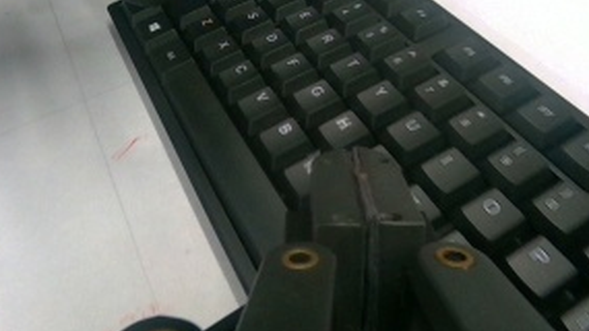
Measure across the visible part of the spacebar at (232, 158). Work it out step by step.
Physical size: about 1.7 cm
Endpoints: (205, 173), (249, 150)
Size in the image = sqrt((249 - 205)^2 + (173 - 150)^2) = 50 px
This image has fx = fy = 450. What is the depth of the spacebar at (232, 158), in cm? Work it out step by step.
Depth = focal length * physical size / size in the image = 450 * 1.7 / 50 = 15.3 cm
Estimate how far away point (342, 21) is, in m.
0.19
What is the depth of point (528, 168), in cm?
14.0
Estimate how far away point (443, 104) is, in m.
0.16
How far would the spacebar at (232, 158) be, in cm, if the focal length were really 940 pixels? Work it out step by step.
Depth = focal length * physical size / size in the image = 940 * 1.7 / 50 = 32.0 cm
